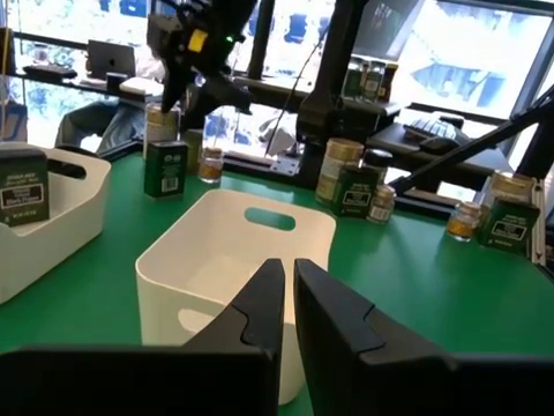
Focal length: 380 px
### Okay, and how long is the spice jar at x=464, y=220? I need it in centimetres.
Approx. 6.4 cm.

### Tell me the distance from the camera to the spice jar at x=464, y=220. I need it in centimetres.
Approx. 60.0 cm.

